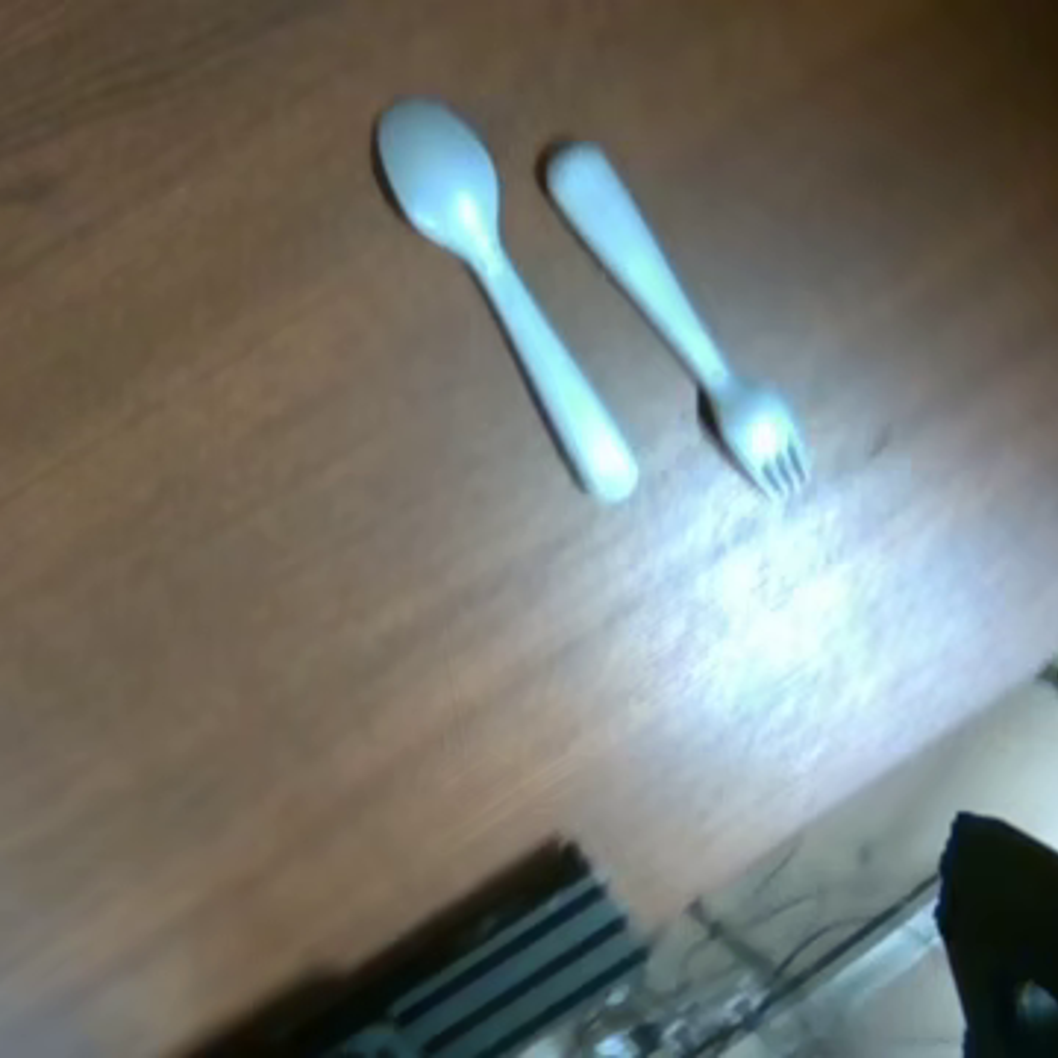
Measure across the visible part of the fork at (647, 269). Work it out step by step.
Physical span: about 16.1 cm
Endpoints: (562, 147), (800, 490)
Span in the image = sqrt((800 - 562)^2 + (490 - 147)^2) = 417 px
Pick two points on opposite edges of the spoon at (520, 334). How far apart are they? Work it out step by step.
Physical span: about 15.7 cm
Endpoints: (403, 100), (604, 502)
Span in the image = sqrt((604 - 403)^2 + (502 - 100)^2) = 449 px
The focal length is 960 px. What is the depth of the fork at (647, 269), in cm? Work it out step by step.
Depth = focal length * physical span / span in the image = 960 * 16.1 / 417 = 37.1 cm
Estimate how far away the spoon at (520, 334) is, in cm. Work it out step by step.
Depth = focal length * physical span / span in the image = 960 * 15.7 / 449 = 33.6 cm
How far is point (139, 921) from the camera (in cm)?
37.6
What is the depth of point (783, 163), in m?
0.345
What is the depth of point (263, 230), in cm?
31.8
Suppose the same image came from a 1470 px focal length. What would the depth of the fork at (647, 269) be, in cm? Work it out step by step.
Depth = focal length * physical span / span in the image = 1470 * 16.1 / 417 = 56.8 cm
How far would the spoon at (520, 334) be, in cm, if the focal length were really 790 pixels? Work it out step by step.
Depth = focal length * physical span / span in the image = 790 * 15.7 / 449 = 27.6 cm
